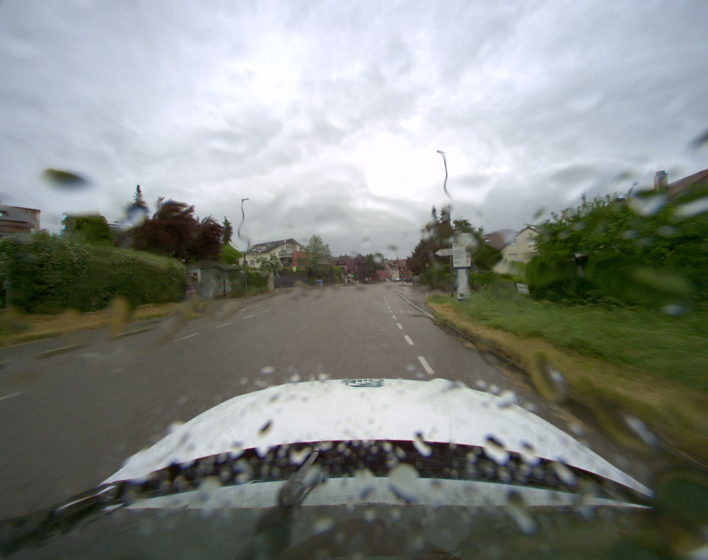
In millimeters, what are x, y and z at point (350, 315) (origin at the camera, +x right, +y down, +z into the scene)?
(-351, 1588, 11519)

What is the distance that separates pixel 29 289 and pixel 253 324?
7906 millimetres

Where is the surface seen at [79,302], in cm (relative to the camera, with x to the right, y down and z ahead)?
(-1109, 92, 1053)

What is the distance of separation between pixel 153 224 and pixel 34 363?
13.2 metres

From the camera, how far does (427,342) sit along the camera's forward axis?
6542mm

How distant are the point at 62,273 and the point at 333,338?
35.4 ft

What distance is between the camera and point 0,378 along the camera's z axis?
13.8 feet

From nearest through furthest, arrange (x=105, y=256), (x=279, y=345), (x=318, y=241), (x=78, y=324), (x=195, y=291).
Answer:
(x=279, y=345)
(x=78, y=324)
(x=105, y=256)
(x=195, y=291)
(x=318, y=241)

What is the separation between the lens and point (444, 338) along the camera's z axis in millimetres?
6881

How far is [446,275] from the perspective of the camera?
28191 millimetres

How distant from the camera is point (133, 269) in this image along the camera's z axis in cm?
1268

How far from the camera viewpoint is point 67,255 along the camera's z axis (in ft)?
32.8

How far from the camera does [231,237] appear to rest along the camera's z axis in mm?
35721

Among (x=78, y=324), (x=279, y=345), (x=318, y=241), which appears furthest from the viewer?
(x=318, y=241)

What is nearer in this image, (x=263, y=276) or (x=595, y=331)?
(x=595, y=331)

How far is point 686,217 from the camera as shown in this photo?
7.04m

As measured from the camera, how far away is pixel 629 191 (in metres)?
7.97

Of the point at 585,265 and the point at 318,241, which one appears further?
the point at 318,241

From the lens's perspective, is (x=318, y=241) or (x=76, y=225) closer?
(x=76, y=225)

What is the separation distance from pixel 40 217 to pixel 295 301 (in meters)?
42.4

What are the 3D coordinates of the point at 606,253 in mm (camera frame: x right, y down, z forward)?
(7927, -794, 8484)

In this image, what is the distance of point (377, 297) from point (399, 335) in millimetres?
14983

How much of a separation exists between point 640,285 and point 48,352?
1425cm
